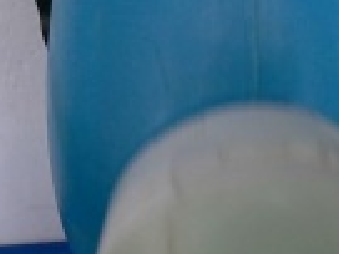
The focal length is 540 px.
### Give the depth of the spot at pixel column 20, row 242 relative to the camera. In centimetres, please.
33.9 cm.

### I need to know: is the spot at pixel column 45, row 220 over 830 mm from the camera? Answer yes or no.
No.

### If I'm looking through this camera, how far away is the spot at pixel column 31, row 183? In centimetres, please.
32.6 cm.

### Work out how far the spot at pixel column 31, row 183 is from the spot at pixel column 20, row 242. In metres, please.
0.042 m.

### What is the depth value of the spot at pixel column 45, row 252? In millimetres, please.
327 mm.

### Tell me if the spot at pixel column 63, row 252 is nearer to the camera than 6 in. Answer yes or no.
No.

